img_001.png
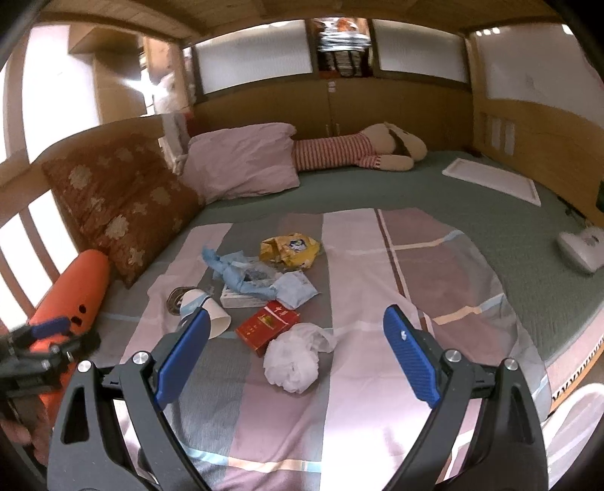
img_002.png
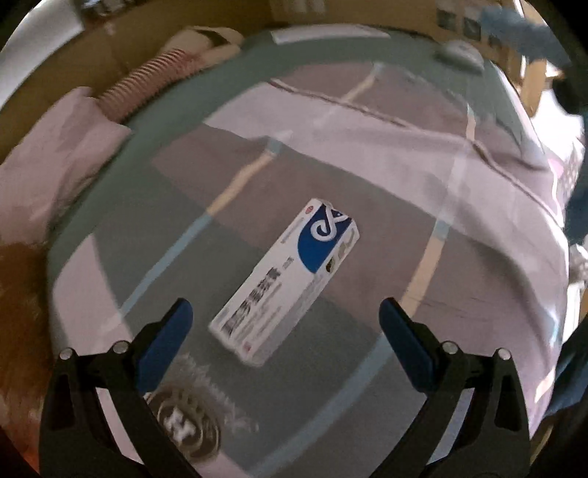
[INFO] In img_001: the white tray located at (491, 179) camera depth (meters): 0.770
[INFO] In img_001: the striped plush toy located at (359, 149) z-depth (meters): 0.999
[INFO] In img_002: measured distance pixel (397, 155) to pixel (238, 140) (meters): 0.209
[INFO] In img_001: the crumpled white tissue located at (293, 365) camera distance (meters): 0.249
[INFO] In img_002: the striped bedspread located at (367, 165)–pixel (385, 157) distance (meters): 0.027
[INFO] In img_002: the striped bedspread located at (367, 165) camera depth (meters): 0.223
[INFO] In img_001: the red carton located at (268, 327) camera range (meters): 0.334
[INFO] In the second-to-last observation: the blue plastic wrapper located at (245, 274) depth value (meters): 0.414
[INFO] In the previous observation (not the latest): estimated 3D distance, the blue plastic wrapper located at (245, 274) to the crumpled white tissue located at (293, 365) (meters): 0.208
